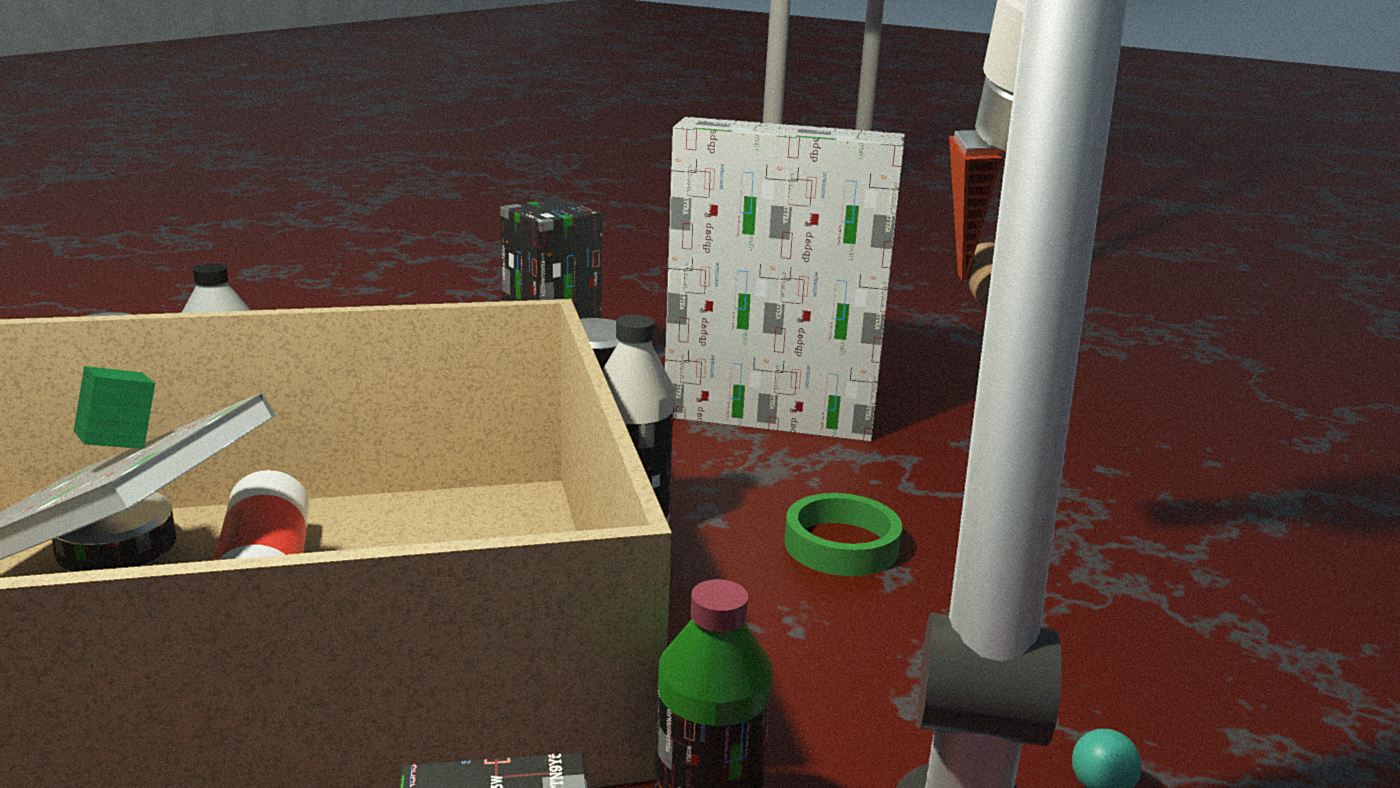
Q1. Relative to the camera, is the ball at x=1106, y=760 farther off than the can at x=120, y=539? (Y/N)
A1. N

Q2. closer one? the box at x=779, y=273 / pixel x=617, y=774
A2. pixel x=617, y=774

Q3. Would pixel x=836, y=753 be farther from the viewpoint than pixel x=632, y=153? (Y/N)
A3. N

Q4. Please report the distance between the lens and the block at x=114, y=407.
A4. approx. 80.3 cm

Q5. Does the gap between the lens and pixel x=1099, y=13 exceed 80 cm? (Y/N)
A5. N

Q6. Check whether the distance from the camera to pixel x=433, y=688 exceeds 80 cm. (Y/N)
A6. N

